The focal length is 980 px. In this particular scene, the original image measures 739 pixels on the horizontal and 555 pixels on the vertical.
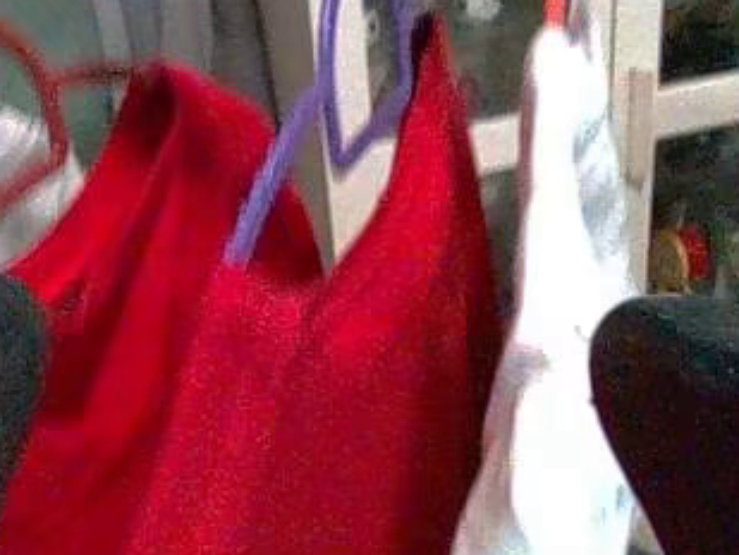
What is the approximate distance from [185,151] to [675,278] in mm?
1004

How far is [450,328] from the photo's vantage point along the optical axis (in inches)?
7.41

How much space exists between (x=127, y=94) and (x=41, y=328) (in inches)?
8.50

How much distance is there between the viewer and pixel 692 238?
1218 millimetres

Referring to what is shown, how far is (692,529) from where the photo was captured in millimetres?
91

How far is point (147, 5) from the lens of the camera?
1166mm

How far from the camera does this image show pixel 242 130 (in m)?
0.331

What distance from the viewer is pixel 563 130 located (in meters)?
0.213

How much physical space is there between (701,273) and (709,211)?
7.7cm

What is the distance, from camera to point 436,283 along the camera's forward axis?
19.0cm

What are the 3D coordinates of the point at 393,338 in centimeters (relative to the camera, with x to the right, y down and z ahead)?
(0.4, 1.1, 17.7)

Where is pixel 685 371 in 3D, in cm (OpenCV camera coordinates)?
(2.7, 0.8, 9.0)

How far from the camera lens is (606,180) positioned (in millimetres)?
230

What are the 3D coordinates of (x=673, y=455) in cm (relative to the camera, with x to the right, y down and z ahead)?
(2.7, 1.6, 9.3)

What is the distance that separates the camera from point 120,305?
0.930 ft
